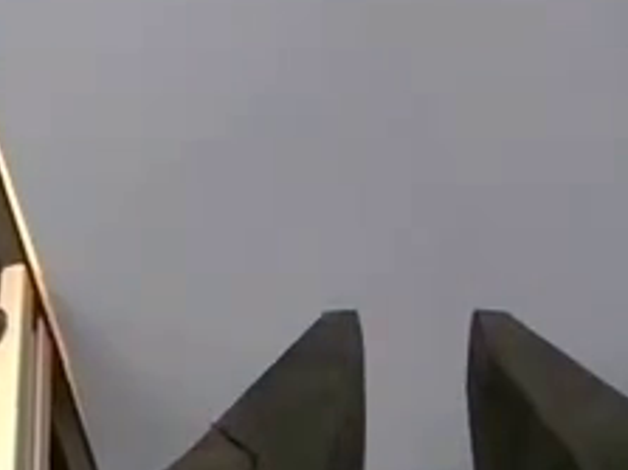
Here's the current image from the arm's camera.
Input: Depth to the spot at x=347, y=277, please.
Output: Approximately 0.255 metres
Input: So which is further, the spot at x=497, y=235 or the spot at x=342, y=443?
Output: The spot at x=497, y=235
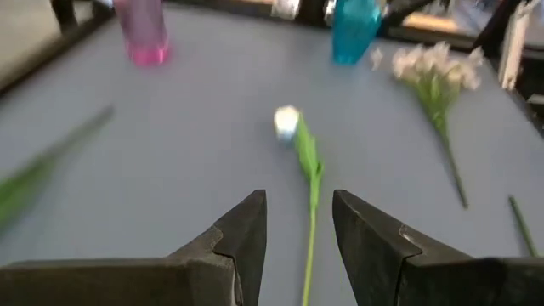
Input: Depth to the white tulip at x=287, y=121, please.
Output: Approximately 0.323 metres
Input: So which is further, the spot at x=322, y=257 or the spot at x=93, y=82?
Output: The spot at x=93, y=82
